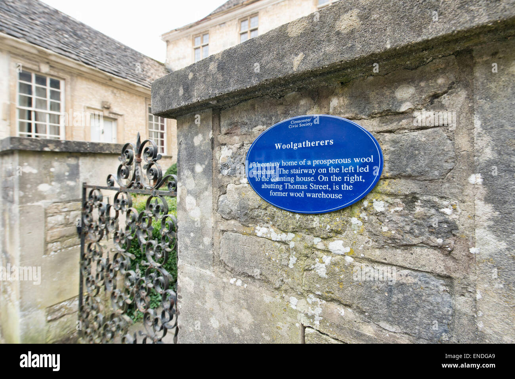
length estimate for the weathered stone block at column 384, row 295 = 19.6 inches
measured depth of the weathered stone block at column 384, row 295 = 38.2 inches
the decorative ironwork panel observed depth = 77.4 inches
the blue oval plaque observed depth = 41.4 inches
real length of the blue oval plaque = 19.3 inches
